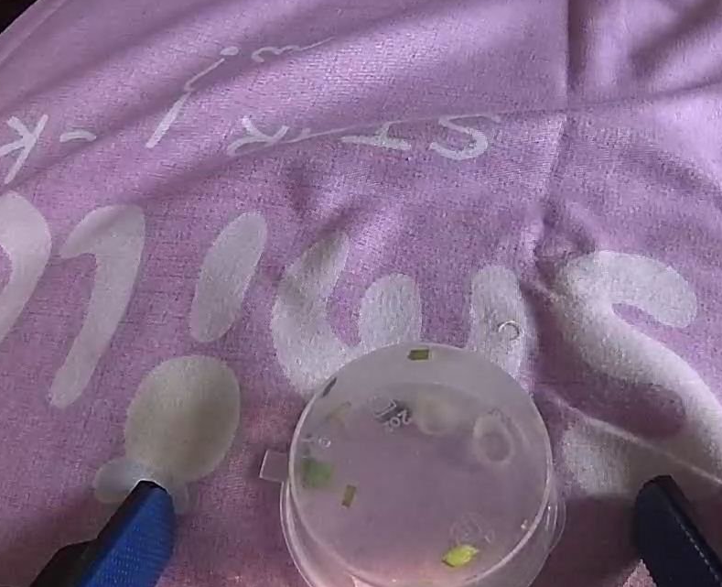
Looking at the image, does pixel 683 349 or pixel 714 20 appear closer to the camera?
pixel 683 349

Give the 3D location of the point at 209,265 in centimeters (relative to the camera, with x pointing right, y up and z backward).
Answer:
(-4.1, 0.8, -14.8)

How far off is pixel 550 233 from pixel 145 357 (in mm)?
110

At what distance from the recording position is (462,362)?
104 mm

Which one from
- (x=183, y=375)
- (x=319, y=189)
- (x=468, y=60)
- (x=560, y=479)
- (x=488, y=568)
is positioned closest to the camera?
(x=488, y=568)

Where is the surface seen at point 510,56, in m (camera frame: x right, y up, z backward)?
(0.054, 0.089, -0.192)

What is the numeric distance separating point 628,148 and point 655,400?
85 millimetres

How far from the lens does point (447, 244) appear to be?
0.477ft

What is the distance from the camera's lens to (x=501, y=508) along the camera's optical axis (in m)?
0.090

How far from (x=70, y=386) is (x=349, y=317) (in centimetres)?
7.5

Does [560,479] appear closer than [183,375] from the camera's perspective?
Yes

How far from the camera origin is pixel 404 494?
92mm

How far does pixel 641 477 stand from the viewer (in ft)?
0.350

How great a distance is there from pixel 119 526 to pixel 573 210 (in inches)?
5.37

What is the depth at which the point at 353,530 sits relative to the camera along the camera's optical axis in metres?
0.090

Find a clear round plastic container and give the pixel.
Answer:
(417, 485)

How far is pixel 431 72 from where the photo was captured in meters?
0.186

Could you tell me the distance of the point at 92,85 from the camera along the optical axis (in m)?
0.196
